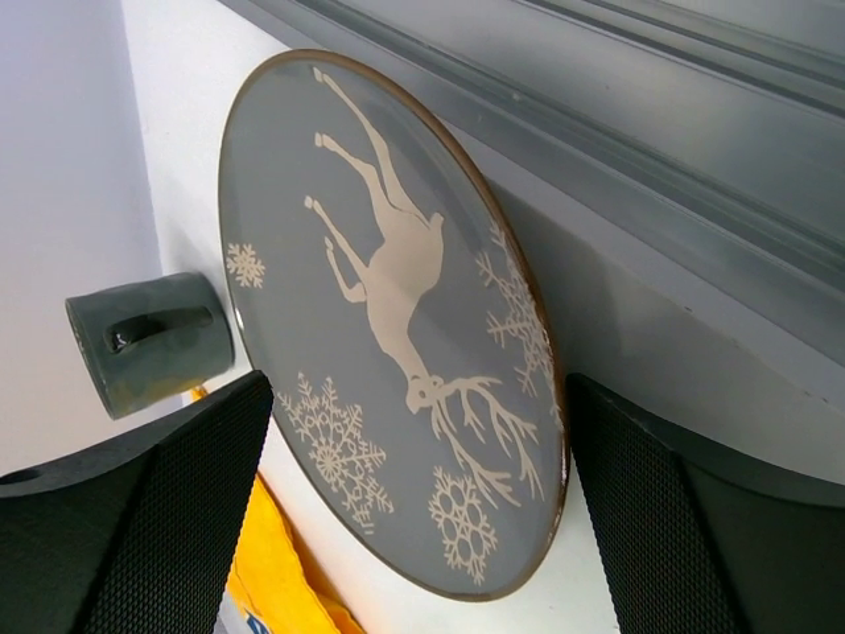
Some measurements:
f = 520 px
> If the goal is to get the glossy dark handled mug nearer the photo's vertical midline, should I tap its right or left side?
left
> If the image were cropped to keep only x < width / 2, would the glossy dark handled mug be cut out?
no
